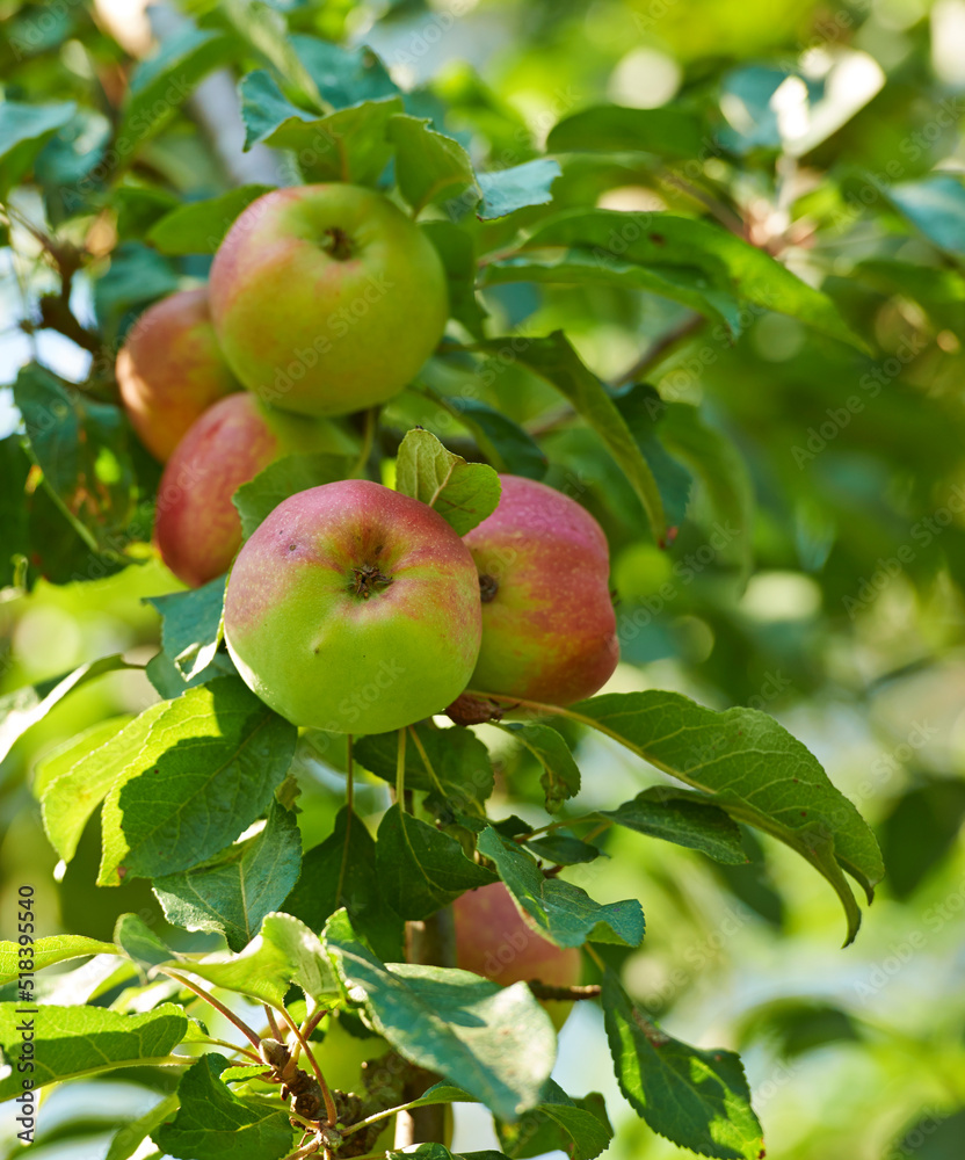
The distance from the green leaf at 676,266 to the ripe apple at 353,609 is 19.7cm.
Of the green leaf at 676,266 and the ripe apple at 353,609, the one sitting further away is the green leaf.
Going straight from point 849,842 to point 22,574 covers 31.9cm.
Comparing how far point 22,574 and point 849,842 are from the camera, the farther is point 22,574.
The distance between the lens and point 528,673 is 48.6cm.
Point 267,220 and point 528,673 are 15.7cm apart.
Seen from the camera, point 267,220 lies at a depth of 50.5cm.
